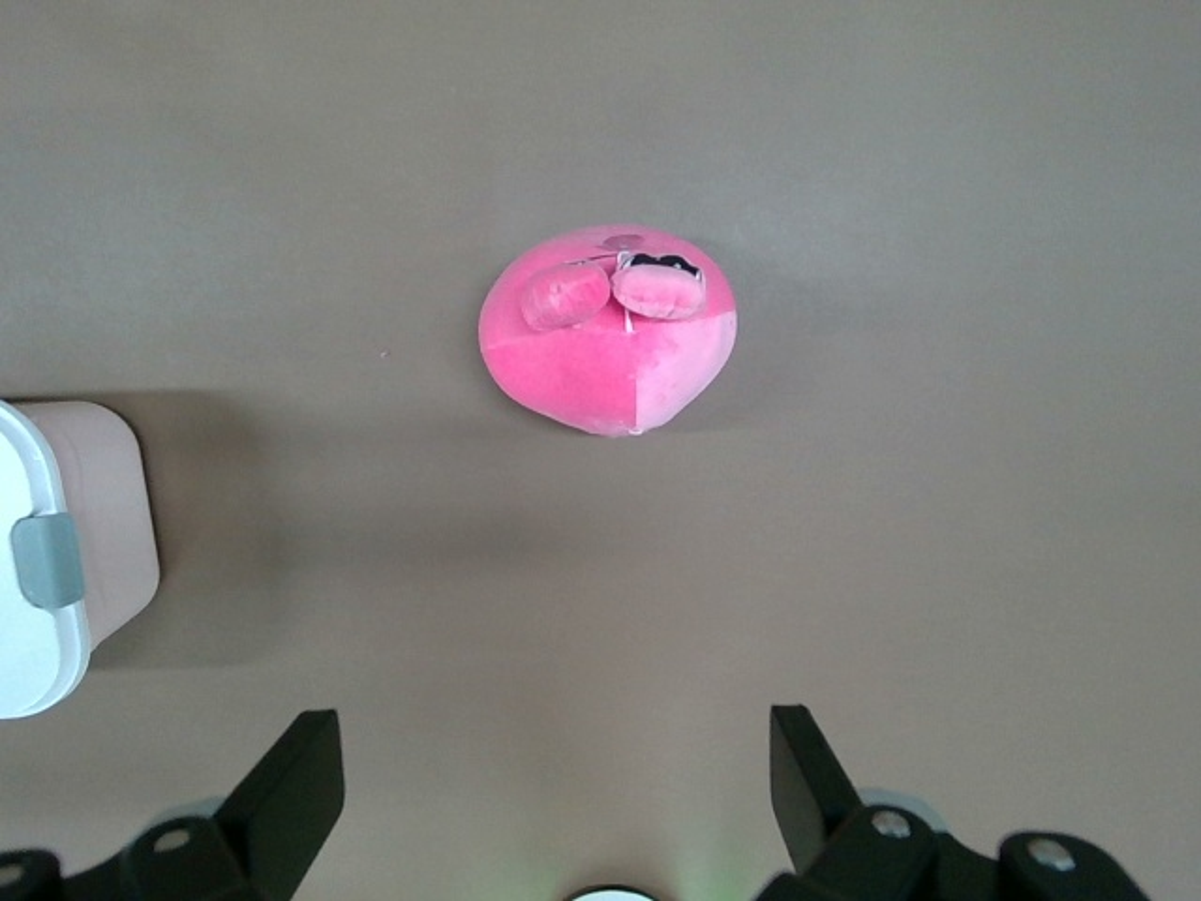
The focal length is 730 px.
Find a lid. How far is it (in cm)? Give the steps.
Pixel: (44, 624)
Endpoints: (45, 440), (45, 708)
Apparent span = 708 - 440 = 268 px
Real span ≈ 19.5 cm
Depth = focal length · real span / apparent span = 730 · 19.5 / 268 = 53.1 cm
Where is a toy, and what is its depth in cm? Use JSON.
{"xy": [610, 320], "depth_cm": 44.9}
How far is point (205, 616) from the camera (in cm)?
66.4
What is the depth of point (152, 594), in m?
0.639
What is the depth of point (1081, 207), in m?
0.573
